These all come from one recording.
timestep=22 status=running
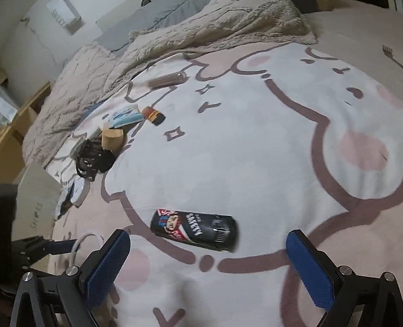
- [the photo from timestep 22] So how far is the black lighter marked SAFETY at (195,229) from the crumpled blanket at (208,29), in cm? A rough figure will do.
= 42
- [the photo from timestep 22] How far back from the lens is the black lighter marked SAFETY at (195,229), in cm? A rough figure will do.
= 13
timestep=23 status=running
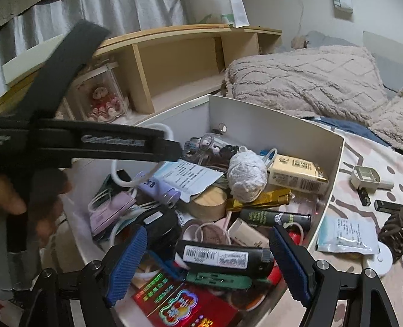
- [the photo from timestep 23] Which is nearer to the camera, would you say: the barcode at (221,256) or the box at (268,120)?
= barcode
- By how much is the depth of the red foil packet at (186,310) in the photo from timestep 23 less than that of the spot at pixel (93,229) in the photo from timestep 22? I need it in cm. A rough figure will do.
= 10
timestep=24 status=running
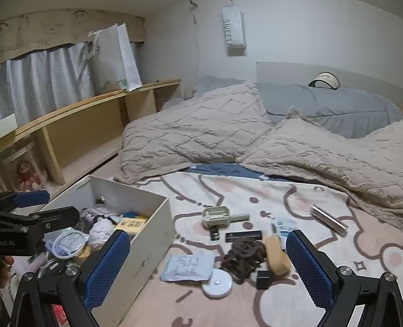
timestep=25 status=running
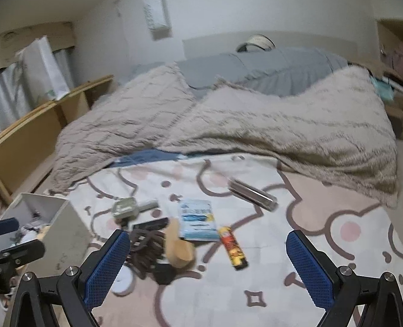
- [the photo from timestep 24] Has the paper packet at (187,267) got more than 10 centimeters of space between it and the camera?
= yep
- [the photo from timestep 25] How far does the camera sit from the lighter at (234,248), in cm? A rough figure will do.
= 25
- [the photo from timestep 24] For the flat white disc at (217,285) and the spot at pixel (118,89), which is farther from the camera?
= spot at pixel (118,89)
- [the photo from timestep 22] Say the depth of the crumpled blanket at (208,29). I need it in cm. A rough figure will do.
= 35
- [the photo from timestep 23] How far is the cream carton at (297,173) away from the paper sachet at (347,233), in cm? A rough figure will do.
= 12
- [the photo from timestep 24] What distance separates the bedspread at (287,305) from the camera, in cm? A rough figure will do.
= 20
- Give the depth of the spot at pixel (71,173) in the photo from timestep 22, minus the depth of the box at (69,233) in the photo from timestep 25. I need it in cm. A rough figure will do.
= 10
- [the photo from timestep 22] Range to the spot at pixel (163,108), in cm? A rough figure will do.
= 31
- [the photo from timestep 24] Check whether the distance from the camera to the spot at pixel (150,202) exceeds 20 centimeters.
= yep
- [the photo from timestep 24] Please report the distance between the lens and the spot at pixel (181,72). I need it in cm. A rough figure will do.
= 126
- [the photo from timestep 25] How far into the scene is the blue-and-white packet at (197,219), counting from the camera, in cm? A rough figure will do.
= 31
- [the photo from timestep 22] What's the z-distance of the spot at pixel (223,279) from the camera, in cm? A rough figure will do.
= 11
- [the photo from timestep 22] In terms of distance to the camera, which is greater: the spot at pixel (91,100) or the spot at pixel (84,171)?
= spot at pixel (91,100)
